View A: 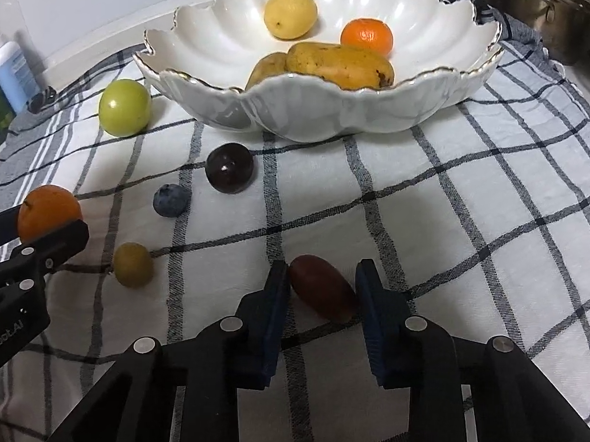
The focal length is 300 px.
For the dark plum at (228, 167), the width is 3 cm.
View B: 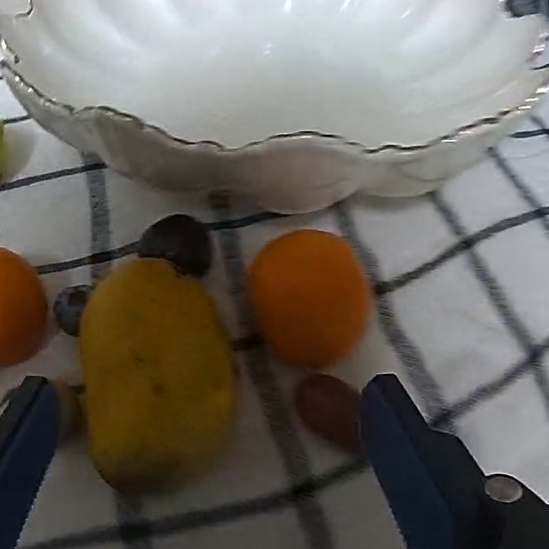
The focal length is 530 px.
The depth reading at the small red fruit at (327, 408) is 16 cm.
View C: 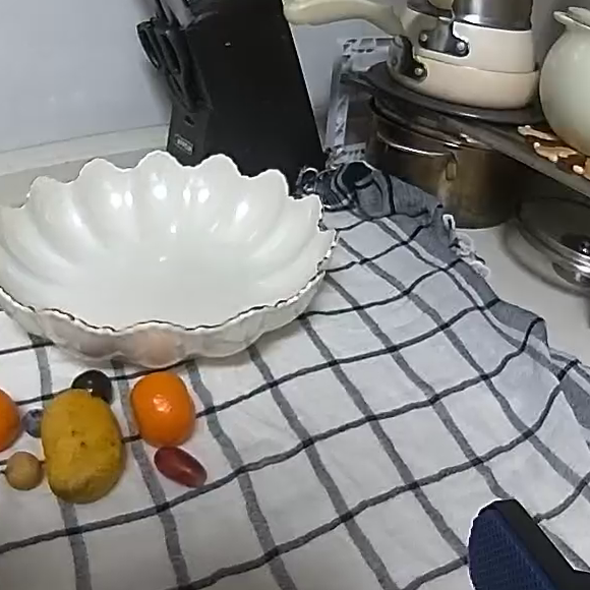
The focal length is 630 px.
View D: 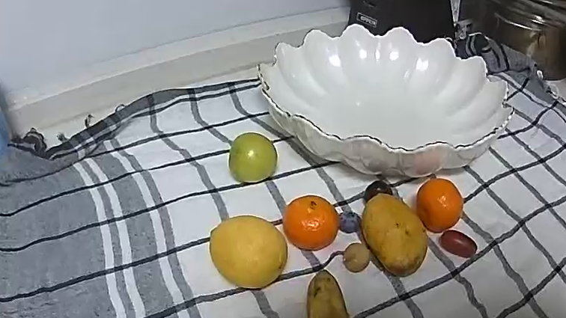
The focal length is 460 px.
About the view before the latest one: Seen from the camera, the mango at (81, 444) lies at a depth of 36 cm.
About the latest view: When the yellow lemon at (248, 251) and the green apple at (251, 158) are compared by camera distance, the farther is the green apple.
